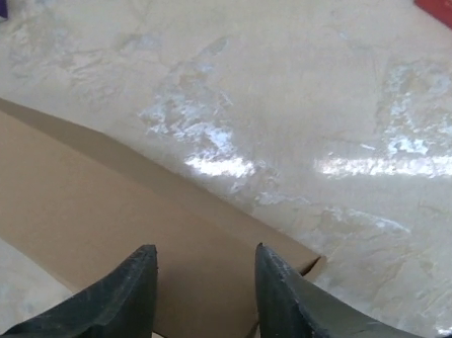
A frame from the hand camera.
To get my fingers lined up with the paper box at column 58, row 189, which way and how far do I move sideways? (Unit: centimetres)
7.6 cm left
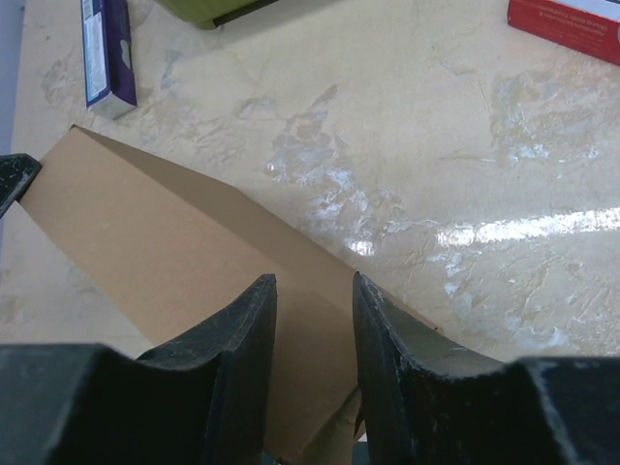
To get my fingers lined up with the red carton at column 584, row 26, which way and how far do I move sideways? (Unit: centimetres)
19.8 cm right
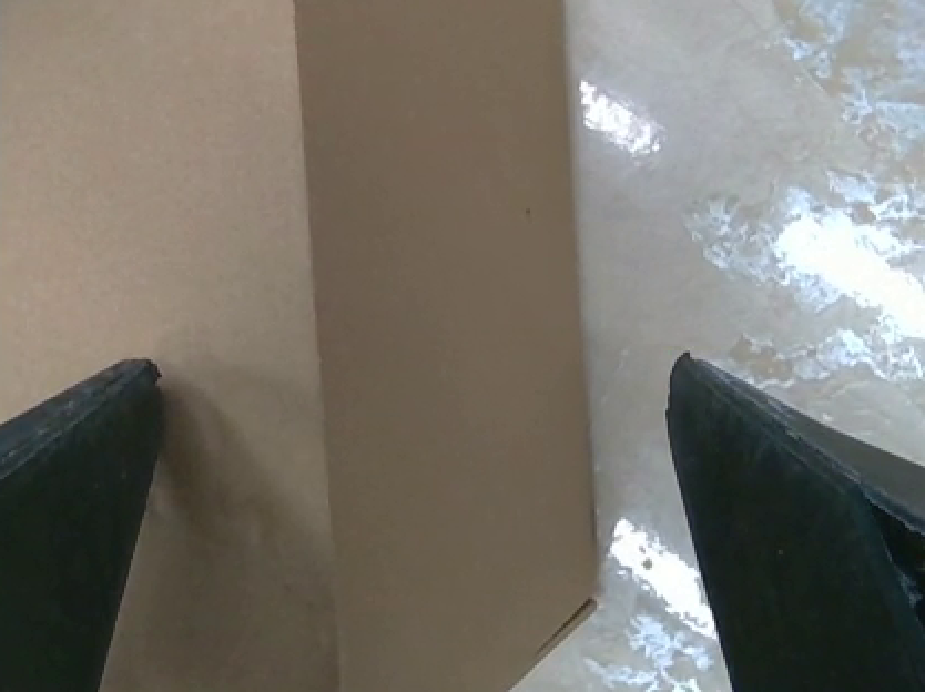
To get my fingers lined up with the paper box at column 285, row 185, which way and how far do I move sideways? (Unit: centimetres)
2.2 cm left
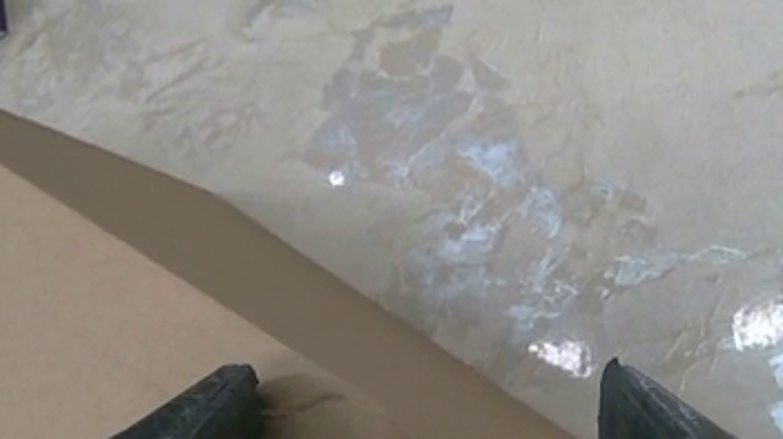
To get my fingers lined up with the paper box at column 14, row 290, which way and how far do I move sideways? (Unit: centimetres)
8.7 cm left
